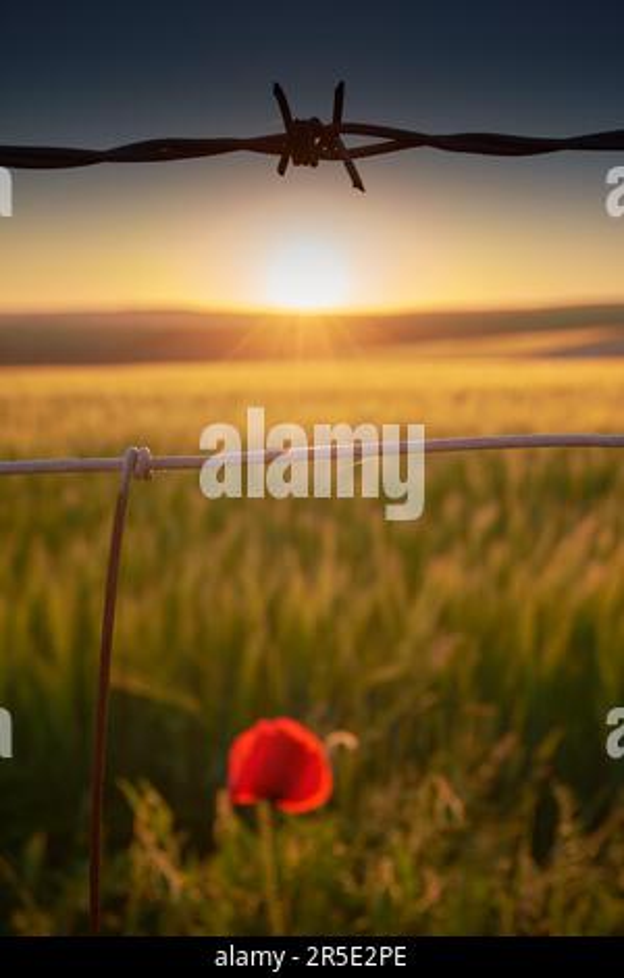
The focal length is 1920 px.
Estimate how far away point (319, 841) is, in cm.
134.9
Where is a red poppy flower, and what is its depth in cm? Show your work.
Location: (279, 766)
Endpoints: (229, 754), (331, 781)
Apparent span = sqrt((331 - 229)^2 + (781 - 754)^2) = 106 px
Actual span ≈ 6.3 cm
Depth = focal length * actual span / apparent span = 1920 * 6.3 / 106 = 114.1 cm
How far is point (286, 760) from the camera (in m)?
1.149
